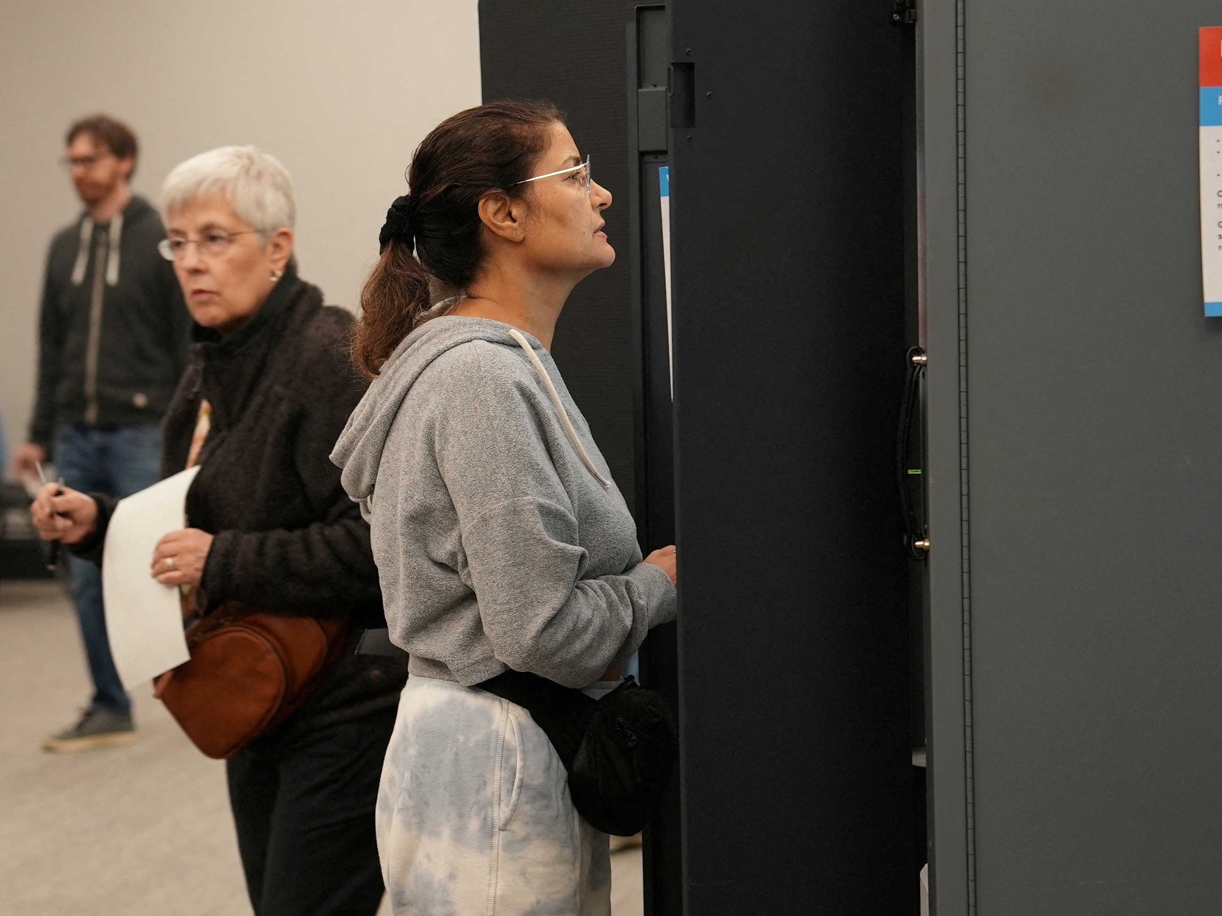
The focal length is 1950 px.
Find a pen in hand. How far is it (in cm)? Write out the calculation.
Pixel: (54, 514)
Edges: (40, 462), (54, 569)
Size in the image = √((54 - 40)² + (569 - 462)²) = 108 px
Physical size ≈ 14.9 cm
Distance from the camera = focal length · physical size / size in the image = 1950 · 14.9 / 108 = 269.0 cm
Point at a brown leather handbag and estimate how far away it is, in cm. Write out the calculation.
Pixel: (248, 673)
Edges: (175, 719), (346, 616)
Size in the image = √((346 - 175)² + (719 - 616)²) = 200 px
Physical size ≈ 24.6 cm
Distance from the camera = focal length · physical size / size in the image = 1950 · 24.6 / 200 = 239.8 cm
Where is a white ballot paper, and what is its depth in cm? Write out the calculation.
Pixel: (136, 586)
Edges: (139, 685), (150, 487)
Size in the image = √((150 - 139)² + (685 - 487)²) = 198 px
Physical size ≈ 25.2 cm
Distance from the camera = focal length · physical size / size in the image = 1950 · 25.2 / 198 = 248.2 cm
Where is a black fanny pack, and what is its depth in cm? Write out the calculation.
Pixel: (592, 740)
Edges: (368, 629), (665, 784)
Size in the image = √((665 - 368)² + (784 - 629)²) = 335 px
Physical size ≈ 35.3 cm
Distance from the camera = focal length · physical size / size in the image = 1950 · 35.3 / 335 = 205.5 cm
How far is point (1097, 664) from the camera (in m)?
1.974
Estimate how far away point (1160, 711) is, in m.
1.972
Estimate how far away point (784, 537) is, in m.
2.080
